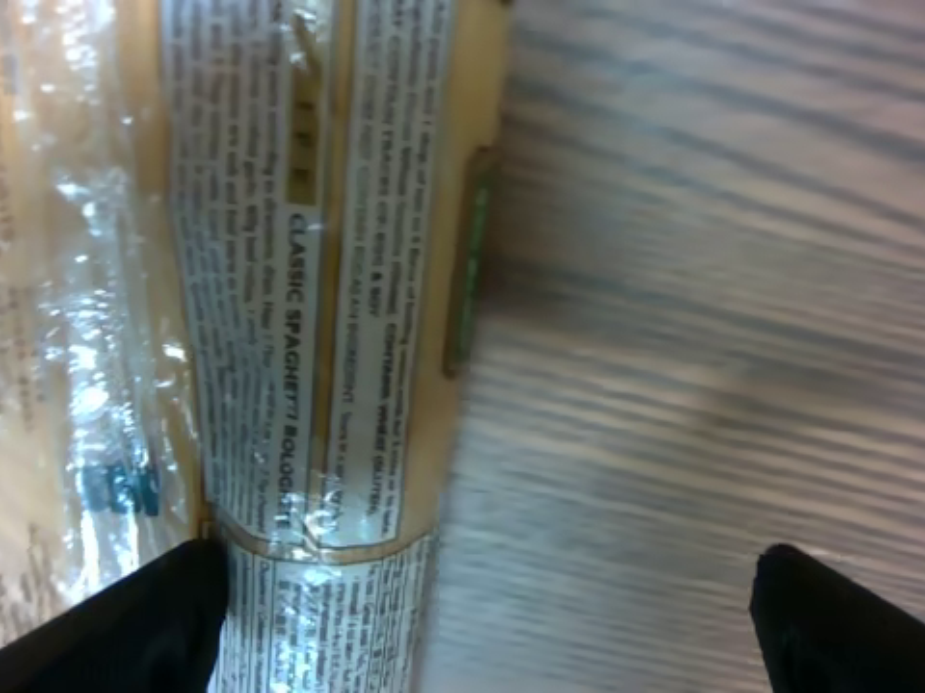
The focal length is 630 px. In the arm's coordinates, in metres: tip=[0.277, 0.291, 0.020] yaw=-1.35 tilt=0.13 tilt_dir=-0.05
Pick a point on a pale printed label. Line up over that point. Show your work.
Pale printed label: pixel (322, 618)
Going straight down, the gripper lands at: (490, 481)
Offset right in the image ~ -0.026 m
Offset up in the image ~ -0.006 m
Image right, in the arm's axes = (cos(yaw), sin(yaw)) = (cos(-1.35), sin(-1.35)) = (0.219, -0.976)
Image up, in the arm's axes = (-sin(yaw), cos(yaw)) = (0.976, 0.219)
Move = offset right * image right + offset up * image up = -0.026 * (0.219, -0.976) + (-0.006) * (0.976, 0.219) = (-0.012, 0.024) m
New position = tip + move = (0.277, 0.291) + (-0.012, 0.024) = (0.265, 0.315) m
Distance to move = sqrt((-0.012)**2 + 0.024**2) = 0.027 m
Already lined up (within 0.02 m)? 0.027 >= 0.02, so no
